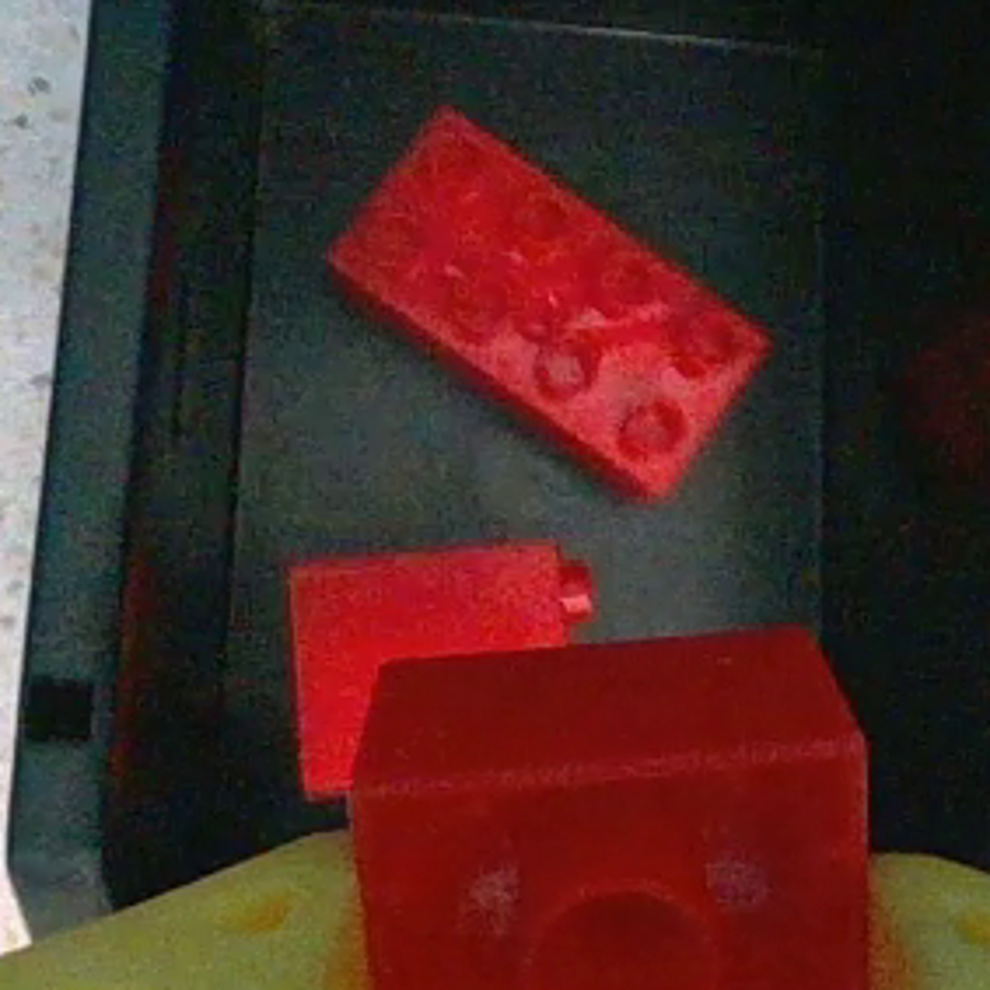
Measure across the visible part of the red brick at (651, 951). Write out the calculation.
Physical size ≈ 3.0 cm
Opposite edges: (368, 961), (868, 944)
Size in pixels = √((868 − 368)² + (961 − 944)²) = 500 px
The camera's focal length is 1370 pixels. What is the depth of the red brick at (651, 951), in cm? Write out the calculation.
Depth = focal length × physical size / size in pixels = 1370 × 3.0 / 500 = 8.2 cm
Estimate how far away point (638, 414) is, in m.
0.21
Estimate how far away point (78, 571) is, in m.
0.14
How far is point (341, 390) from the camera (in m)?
0.22
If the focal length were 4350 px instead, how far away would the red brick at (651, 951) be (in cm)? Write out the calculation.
Depth = focal length × physical size / size in pixels = 4350 × 3.0 / 500 = 26.1 cm
